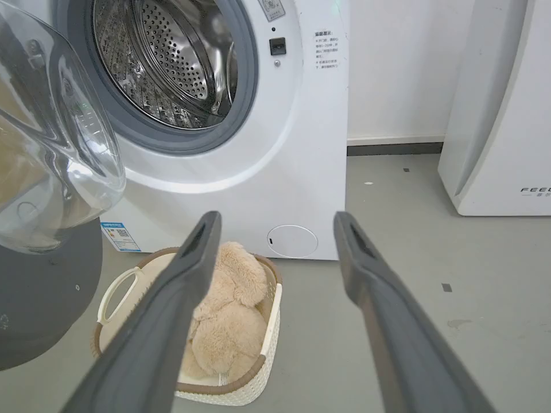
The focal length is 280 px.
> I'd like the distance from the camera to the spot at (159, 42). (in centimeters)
75.7 cm
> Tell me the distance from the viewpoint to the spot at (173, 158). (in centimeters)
56.0 cm
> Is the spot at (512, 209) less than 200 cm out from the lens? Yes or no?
Yes
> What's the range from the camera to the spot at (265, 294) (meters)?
0.503 m
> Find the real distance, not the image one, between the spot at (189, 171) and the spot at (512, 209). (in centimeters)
78.1 cm
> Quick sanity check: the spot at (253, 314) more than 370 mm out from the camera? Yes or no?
Yes
